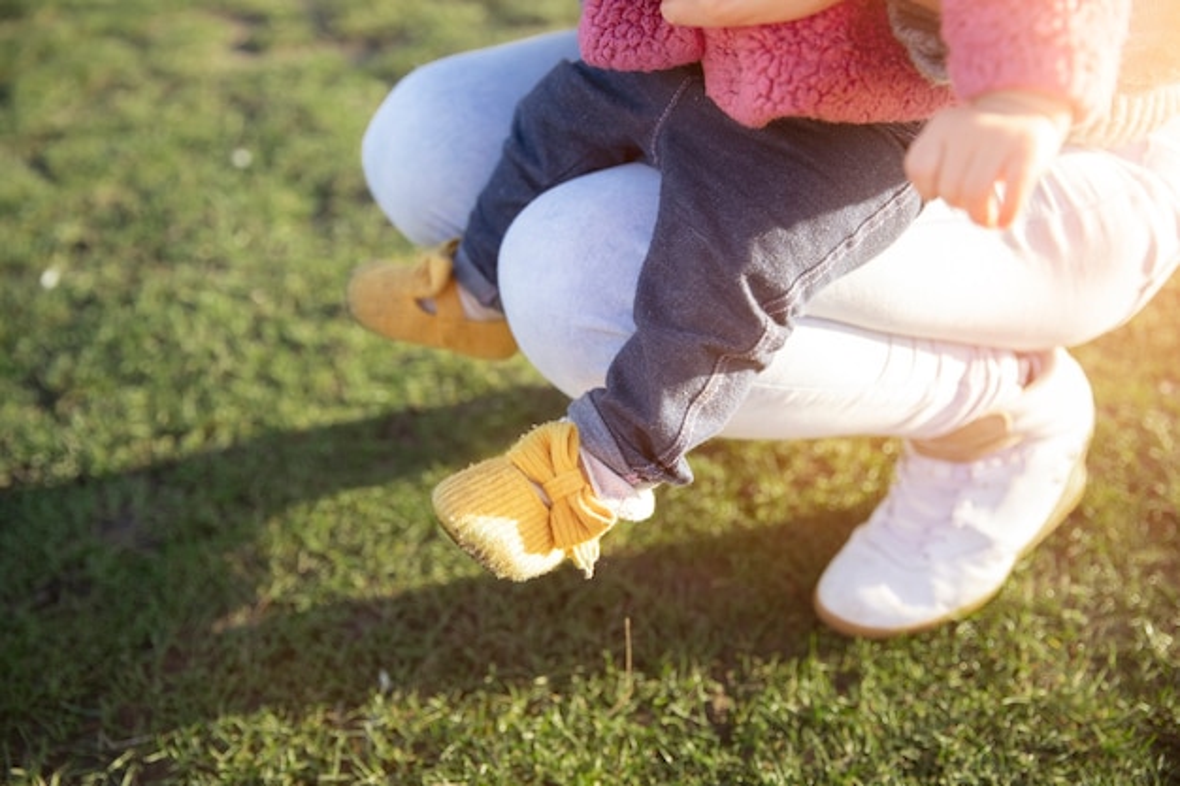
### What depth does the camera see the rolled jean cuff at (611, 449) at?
Close to 101.0 centimeters.

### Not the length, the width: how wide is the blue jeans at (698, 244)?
I'd say 21.4 centimeters.

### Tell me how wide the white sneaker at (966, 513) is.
Approximately 11.2 centimeters.

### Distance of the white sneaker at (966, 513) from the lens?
It's roughly 119.5 centimeters from the lens.

